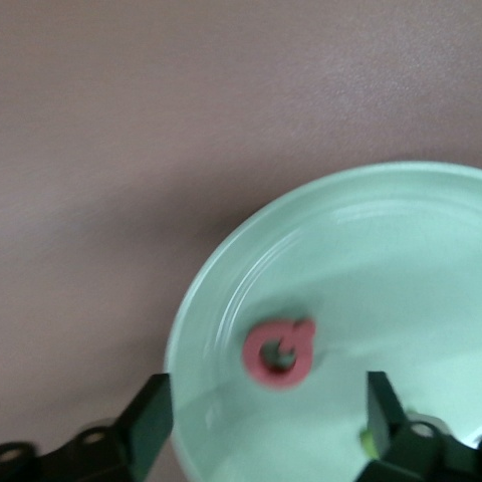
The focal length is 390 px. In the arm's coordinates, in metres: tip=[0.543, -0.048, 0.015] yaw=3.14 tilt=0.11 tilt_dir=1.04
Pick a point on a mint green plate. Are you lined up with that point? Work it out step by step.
Mint green plate: at (443, 276)
Spot straight below the gripper: (273, 363)
Error right in the picture ≈ 0.076 m
Error up in the picture ≈ 0.041 m
Picture right, in the arm's axes = (cos(yaw), sin(yaw)) = (cos(3.14), sin(3.14)) = (-1.000, 0.002)
Picture up, in the arm's axes = (-sin(yaw), cos(yaw)) = (-0.002, -1.000)
Move = error right · picture right + error up · picture up = 0.076 · (-1.000, 0.002) + 0.041 · (-0.002, -1.000) = (-0.076, -0.041) m
New position = tip + move = (0.543, -0.048) + (-0.076, -0.041) = (0.467, -0.089) m
Length of the move = √((-0.076)² + (-0.041)²) = 0.086 m
Lined up (within 0.02 m)? 0.086 ≥ 0.02, so no
